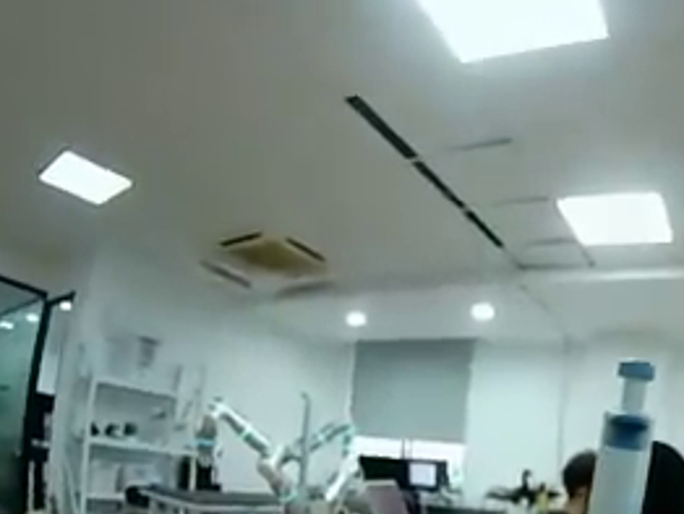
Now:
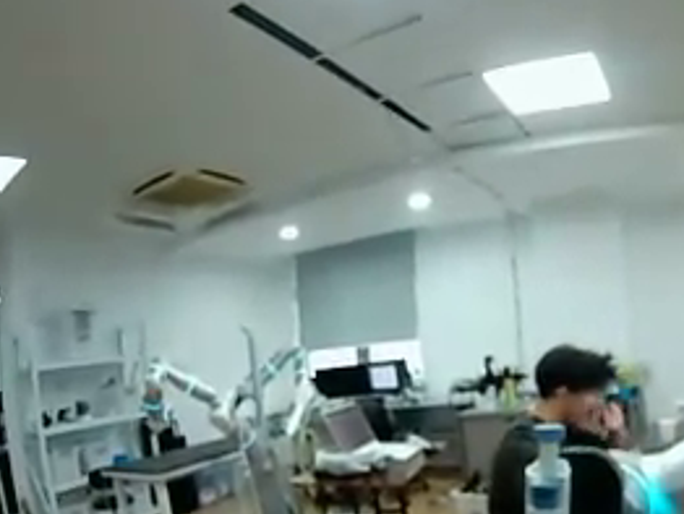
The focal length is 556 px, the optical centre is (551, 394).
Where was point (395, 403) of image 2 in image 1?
[430, 500]
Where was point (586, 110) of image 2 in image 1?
[648, 249]
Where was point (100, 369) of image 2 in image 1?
[154, 399]
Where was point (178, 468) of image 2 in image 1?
[216, 504]
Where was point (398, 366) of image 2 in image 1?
[438, 466]
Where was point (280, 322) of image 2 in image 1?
[334, 400]
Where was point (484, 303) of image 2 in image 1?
[530, 420]
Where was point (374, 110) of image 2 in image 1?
[456, 218]
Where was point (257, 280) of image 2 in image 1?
[316, 358]
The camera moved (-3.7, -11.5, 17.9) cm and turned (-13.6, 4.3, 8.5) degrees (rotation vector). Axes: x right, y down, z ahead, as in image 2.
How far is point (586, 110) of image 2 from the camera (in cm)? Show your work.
Match in image 1: (648, 249)
Lens distortion: too large to triangulate
Depth by eye ≈ 315.1 cm
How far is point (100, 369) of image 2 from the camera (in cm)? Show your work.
Match in image 1: (154, 399)
Lens distortion: too large to triangulate
Depth by eye ≈ 349.9 cm
